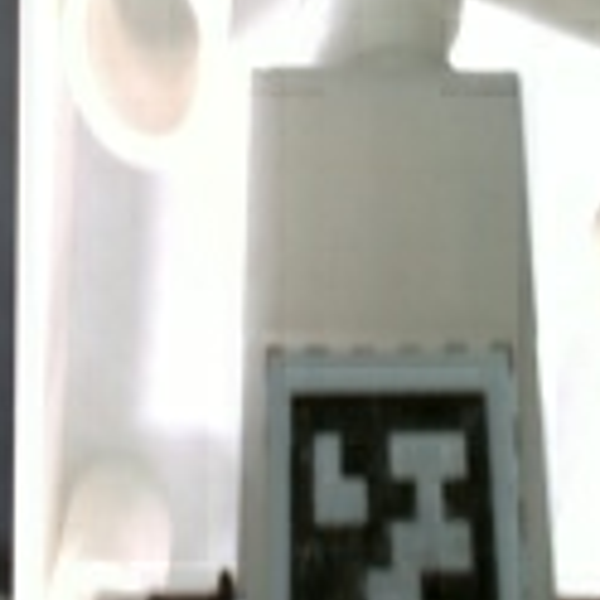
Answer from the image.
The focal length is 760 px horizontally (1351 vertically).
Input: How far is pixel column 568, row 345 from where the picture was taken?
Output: About 21.9 centimetres
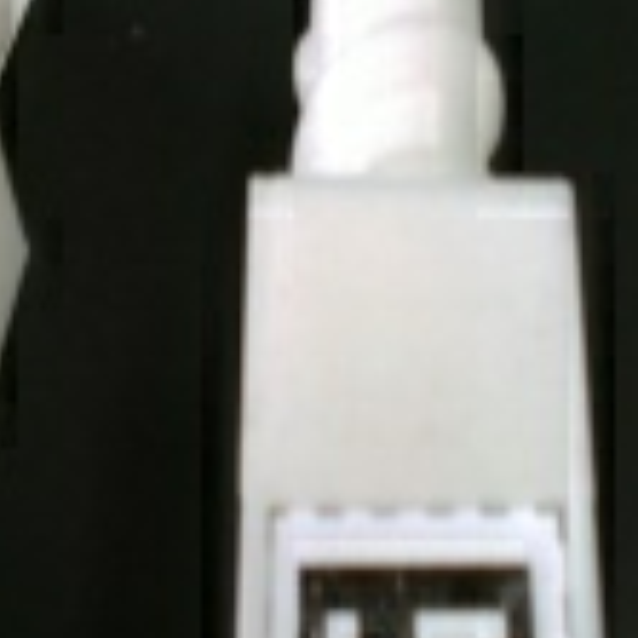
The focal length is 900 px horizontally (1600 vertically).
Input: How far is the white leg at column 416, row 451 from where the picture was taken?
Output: About 7.3 centimetres
